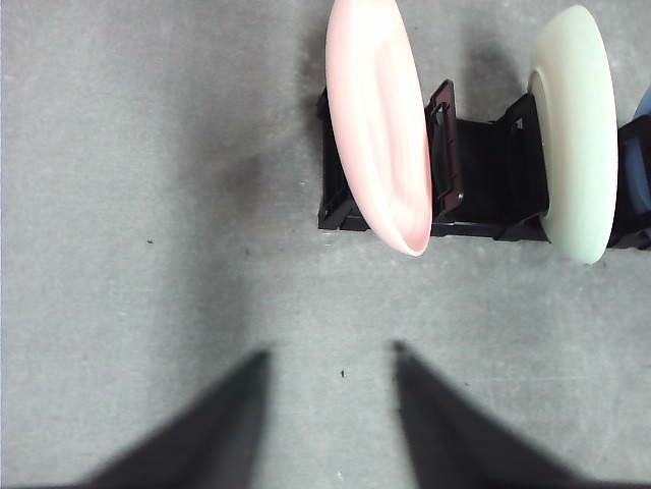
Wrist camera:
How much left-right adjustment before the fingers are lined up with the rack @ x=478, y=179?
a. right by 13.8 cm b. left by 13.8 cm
a
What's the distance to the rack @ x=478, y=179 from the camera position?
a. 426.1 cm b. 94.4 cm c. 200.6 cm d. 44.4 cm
d
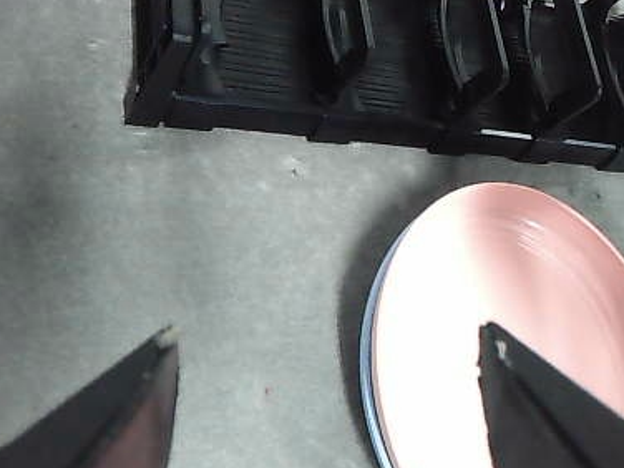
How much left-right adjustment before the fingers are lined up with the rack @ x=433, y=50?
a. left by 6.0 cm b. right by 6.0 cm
b
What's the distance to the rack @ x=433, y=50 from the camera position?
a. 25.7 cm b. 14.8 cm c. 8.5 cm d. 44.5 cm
d
